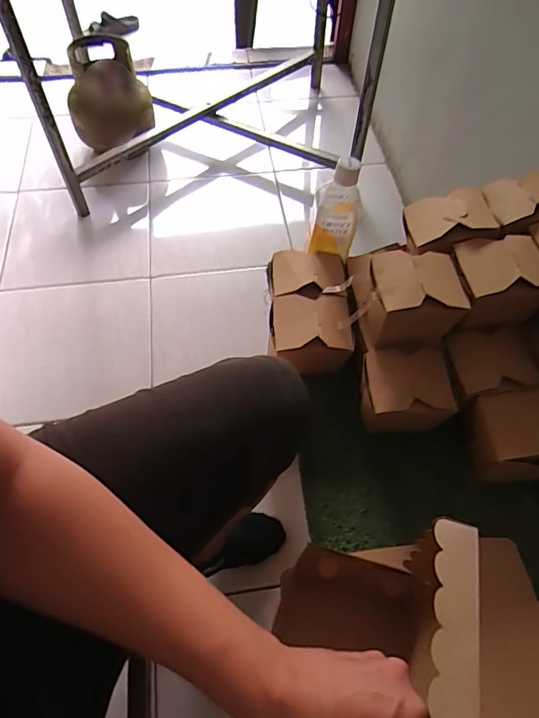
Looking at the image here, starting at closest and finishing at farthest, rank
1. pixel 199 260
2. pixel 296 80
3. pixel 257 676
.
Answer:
pixel 257 676
pixel 199 260
pixel 296 80

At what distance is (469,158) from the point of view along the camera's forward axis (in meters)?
1.44

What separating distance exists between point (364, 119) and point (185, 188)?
657 mm

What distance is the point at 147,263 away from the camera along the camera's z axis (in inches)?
53.15

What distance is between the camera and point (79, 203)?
4.669 ft

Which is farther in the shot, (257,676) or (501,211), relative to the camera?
(501,211)

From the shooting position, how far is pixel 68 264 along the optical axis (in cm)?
134.8

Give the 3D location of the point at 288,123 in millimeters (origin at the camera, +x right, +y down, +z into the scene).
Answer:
(76, -957, 1941)

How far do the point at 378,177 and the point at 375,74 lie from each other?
1.164 feet

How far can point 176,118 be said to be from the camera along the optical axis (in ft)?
5.37

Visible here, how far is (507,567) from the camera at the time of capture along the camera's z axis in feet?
1.78

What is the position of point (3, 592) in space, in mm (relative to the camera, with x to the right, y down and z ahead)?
(-176, 155, 320)

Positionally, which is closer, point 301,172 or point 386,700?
point 386,700

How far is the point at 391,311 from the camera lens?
52.7 centimetres

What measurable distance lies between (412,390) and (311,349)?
0.13 m

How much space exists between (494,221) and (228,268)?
0.87 m

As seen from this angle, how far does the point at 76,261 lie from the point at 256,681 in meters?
1.27

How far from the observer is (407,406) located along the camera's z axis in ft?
1.81

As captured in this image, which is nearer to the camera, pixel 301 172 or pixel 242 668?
pixel 242 668

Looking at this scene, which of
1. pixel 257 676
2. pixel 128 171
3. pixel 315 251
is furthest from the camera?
pixel 128 171

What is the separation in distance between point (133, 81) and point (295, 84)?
624 millimetres

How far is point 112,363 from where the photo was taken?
1261 mm

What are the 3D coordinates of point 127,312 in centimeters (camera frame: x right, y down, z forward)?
(-38.6, -12.6, 130.2)
